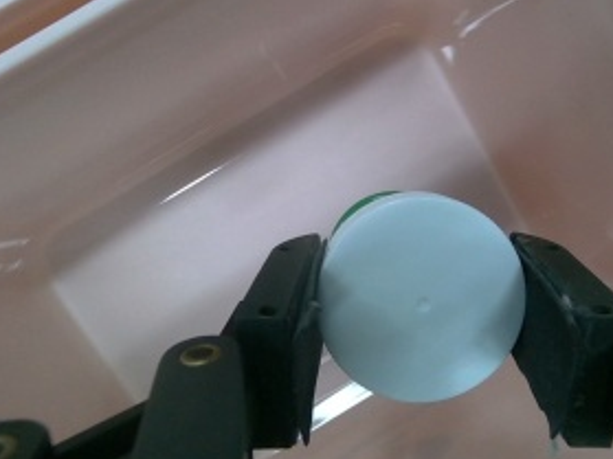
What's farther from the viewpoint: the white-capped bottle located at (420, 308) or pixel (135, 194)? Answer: pixel (135, 194)
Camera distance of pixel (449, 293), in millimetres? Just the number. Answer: 87
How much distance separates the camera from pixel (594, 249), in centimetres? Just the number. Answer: 17.6
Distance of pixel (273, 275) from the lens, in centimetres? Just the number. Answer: 8.8
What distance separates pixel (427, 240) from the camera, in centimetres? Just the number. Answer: 8.8
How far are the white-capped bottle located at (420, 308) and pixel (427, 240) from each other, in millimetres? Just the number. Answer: 13
